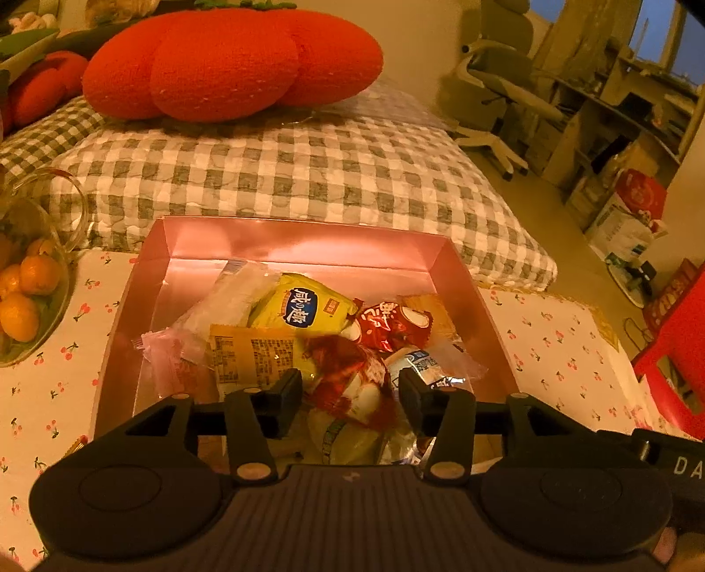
- Camera distance of the red tomato pillow at (229,62)?
- 202 millimetres
- How far is it from the yellow packet at (304,308) over to the grey checked cushion at (282,176)?
- 125 millimetres
- Work out whether the red-and-white packet at (397,324) or the grey checked cushion at (282,176) is the more distant one.
- The grey checked cushion
- Please identify which of the spot at (446,51) and the pink box at (304,240) is nearest the camera.
- The pink box at (304,240)
- Give me the depth of the yellow packet at (304,308).
- 222 millimetres
